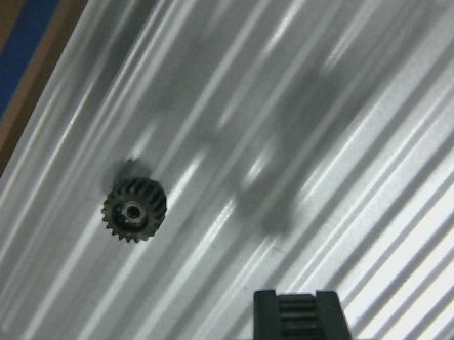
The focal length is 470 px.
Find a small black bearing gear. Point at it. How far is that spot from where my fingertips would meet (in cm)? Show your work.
Where the fingertips would meet: pixel (296, 324), depth: about 16.0 cm
Small black bearing gear: pixel (133, 210), depth: about 17.0 cm
Forward = object depth - fingertip depth = 17.0 - 16.0 = 1.0 cm
Right of the fingertips: about -5.8 cm
Down from the fingertips: about -3.7 cm
Distance = sqrt(forward^2 + right^2 + down^2) = sqrt(1.0^2 + (-5.8)^2 + (-3.7)^2) = 7.0 cm
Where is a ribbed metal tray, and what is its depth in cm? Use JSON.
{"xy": [345, 83], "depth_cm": 16.0}
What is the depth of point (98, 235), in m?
0.181
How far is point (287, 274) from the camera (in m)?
0.183
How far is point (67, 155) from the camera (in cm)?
17.2
